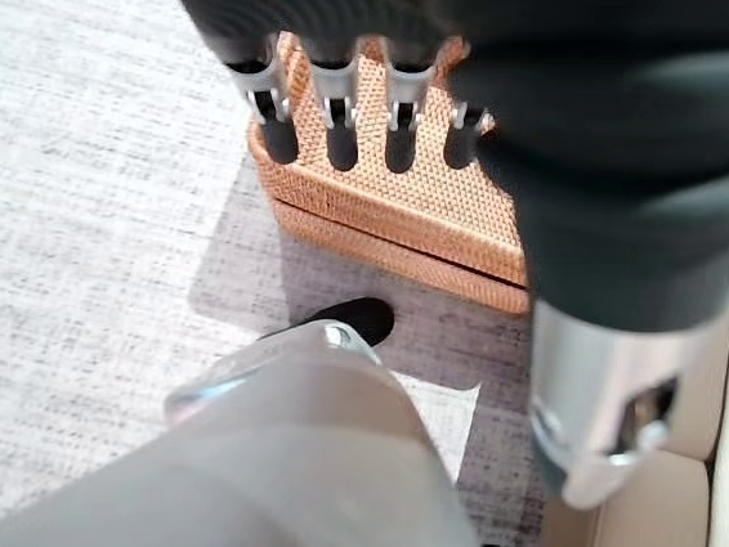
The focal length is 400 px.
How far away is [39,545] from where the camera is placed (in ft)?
0.329

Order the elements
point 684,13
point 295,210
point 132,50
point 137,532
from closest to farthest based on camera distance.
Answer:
point 684,13 → point 137,532 → point 295,210 → point 132,50

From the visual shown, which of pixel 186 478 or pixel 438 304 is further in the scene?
pixel 438 304

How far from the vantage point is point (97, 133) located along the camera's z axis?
60.2 cm

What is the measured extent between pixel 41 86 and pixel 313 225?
1.526 ft

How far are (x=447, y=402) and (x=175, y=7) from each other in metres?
0.723

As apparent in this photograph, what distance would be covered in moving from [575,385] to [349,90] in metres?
0.119

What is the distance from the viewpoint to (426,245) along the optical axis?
430mm

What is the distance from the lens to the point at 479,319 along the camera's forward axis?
0.572 meters

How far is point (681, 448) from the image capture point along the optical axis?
0.311 meters

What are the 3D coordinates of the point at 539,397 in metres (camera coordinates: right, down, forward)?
(0.036, 0.025, 0.080)

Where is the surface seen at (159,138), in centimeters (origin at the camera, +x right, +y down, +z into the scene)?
(-29.4, -19.4, 60.5)

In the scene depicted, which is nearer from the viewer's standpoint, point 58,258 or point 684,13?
point 684,13

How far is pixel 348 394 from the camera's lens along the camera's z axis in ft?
0.647

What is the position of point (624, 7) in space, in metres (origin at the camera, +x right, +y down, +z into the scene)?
(0.028, -0.029, 0.043)

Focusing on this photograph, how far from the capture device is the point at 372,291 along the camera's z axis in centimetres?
57.3

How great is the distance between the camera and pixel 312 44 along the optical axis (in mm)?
88

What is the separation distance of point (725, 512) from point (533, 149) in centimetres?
39.1

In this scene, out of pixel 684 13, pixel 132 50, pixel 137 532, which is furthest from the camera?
pixel 132 50

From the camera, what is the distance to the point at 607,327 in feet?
0.199

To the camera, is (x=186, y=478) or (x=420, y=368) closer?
(x=186, y=478)

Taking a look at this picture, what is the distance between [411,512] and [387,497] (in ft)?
0.035

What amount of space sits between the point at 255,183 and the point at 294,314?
0.660ft
